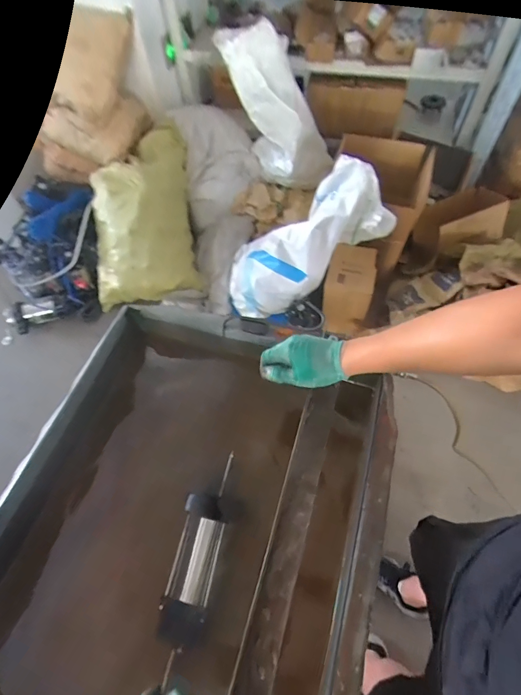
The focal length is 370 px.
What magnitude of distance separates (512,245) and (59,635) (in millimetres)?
1751

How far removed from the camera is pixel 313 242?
125.0cm

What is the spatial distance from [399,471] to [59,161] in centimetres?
196.1

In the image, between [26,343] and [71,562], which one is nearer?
[71,562]

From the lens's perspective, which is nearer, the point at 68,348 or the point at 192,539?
the point at 192,539

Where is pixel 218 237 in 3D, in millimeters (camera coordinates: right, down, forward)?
(-183, -475, 1587)

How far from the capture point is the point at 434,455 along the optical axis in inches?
50.85

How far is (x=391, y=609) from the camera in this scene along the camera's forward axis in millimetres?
1099

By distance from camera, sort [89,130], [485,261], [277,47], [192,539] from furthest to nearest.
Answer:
[89,130]
[485,261]
[277,47]
[192,539]

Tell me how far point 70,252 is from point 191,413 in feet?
3.800

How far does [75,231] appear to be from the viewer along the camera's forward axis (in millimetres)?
1566

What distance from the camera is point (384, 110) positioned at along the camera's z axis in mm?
1664

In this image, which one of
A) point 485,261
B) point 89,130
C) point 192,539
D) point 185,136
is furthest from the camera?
point 185,136

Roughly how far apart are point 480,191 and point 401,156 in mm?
359

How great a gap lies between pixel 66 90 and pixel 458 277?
1.713 meters

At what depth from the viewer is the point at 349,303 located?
1407 mm

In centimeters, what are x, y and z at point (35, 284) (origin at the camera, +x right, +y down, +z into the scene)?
(-98.3, -27.7, 160.9)

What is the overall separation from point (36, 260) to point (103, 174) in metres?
0.471

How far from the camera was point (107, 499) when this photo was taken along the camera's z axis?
0.757 meters

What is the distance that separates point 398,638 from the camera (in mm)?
1056

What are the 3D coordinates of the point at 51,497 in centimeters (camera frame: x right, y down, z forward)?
(-41.4, 29.7, 72.8)

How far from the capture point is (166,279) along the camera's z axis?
5.167 feet
